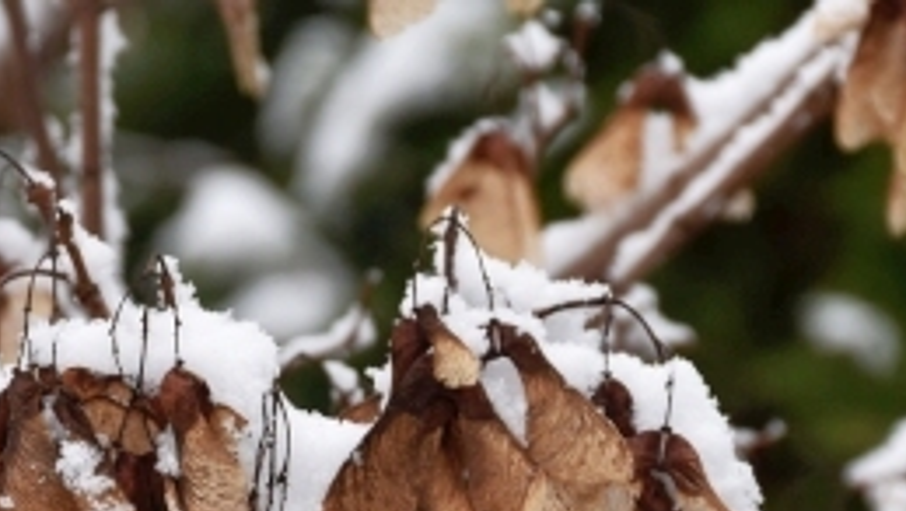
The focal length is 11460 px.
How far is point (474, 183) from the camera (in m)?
1.869
